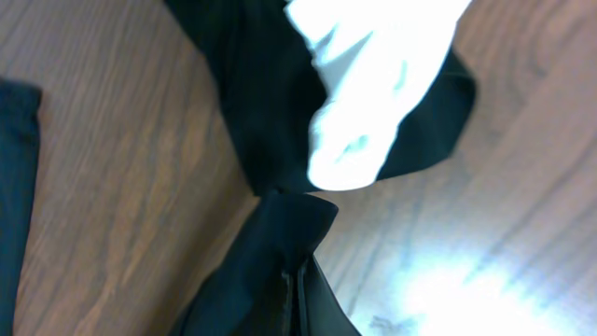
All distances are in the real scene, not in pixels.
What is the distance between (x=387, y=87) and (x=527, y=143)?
4.44 inches

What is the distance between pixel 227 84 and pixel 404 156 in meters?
0.14

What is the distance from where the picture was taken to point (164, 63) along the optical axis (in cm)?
24.2

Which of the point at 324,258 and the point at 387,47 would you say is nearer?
the point at 387,47

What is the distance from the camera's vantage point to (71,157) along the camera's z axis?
0.843 feet

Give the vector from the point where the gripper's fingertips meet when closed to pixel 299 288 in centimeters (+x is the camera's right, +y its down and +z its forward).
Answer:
(0.1, -0.6, -2.3)

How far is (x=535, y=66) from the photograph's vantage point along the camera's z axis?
20.5 cm

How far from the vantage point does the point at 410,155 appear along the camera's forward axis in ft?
0.68

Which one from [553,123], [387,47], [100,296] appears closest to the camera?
[387,47]

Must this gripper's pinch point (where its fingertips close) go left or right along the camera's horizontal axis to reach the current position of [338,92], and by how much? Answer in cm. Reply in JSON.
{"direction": "right", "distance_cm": 2.6}

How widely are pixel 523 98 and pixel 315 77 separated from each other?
144 mm

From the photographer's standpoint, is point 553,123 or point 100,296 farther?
point 100,296

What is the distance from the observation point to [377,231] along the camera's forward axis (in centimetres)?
22.4

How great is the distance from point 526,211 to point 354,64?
158 millimetres

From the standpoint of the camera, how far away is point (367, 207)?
0.736 feet

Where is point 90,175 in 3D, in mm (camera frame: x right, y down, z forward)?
(-174, 7, 255)

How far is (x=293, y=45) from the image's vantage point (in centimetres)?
21.5

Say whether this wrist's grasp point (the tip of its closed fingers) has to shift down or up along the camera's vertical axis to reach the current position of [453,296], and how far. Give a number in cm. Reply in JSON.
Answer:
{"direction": "down", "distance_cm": 5.9}

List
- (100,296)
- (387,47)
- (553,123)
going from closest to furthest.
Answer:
1. (387,47)
2. (553,123)
3. (100,296)

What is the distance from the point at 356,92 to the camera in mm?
180

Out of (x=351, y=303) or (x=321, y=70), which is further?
(x=351, y=303)

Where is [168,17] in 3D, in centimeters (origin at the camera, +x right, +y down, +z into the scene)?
(-10.2, -12.0, 24.1)

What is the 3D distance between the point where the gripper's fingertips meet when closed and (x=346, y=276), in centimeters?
14.7

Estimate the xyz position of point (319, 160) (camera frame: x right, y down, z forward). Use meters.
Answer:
(0.015, -0.004, 0.196)

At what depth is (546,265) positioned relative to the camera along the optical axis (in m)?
0.21

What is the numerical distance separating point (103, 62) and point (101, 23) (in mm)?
32

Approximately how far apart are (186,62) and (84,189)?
13.9 cm
